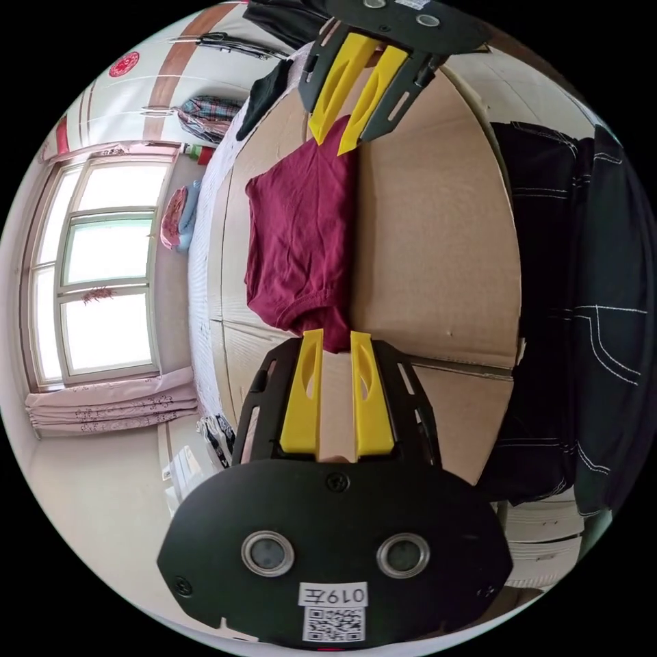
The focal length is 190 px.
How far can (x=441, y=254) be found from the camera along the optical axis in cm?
15.9

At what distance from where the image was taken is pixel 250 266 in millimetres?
356

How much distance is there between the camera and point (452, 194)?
0.137 metres

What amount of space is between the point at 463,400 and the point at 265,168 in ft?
2.102

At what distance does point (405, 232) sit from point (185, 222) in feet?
7.272

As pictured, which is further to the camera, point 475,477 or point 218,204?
point 218,204

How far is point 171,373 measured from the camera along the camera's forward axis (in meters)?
1.830

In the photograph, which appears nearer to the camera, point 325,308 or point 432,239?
point 432,239

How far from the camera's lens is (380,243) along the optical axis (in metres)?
0.202

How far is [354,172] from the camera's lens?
0.199m

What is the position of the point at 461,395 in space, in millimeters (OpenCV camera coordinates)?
(126, 60, 159)

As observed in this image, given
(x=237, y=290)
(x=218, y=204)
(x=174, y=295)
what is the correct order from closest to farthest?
(x=237, y=290)
(x=218, y=204)
(x=174, y=295)

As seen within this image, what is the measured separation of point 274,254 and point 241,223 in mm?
336

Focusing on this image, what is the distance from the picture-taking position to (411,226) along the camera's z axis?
174 mm

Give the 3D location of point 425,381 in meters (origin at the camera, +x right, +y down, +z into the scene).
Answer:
(0.097, 0.050, 0.185)

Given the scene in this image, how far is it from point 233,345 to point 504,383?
710 millimetres

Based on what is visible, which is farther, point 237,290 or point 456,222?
point 237,290

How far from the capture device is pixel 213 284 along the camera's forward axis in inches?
31.18

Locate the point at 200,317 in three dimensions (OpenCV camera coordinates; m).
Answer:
(-1.030, -0.127, 1.296)

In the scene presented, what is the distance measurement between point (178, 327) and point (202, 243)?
139.1 cm

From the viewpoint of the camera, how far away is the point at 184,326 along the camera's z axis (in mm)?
2012

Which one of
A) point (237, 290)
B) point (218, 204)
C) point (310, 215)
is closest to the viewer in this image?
point (310, 215)

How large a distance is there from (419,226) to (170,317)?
2712mm
